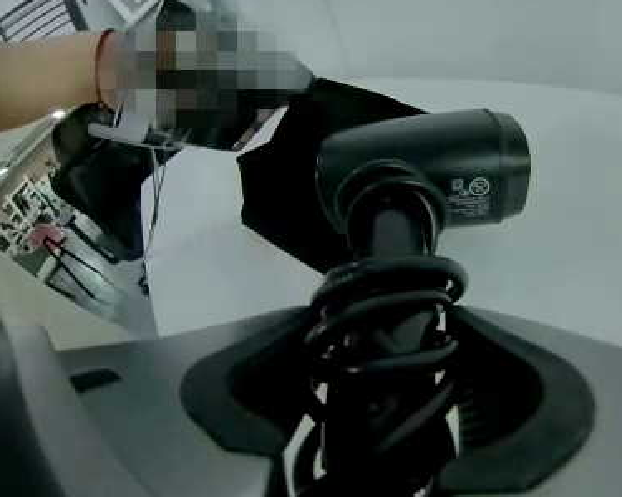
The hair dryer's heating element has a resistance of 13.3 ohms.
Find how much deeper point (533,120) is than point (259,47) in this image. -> 7.1 cm
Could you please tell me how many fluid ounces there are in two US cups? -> There are 16 US fluid ounces in two US cups.
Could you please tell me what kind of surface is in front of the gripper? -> A smooth white tabletop
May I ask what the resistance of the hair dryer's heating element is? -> 13.3 ohms
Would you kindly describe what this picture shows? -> A gripper holds a black hair dryer with its cord wound around the handle, above a white table with a black cloth-like item, while a person's arm reaches in from the left.
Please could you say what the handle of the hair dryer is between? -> The gripper's two black jaws
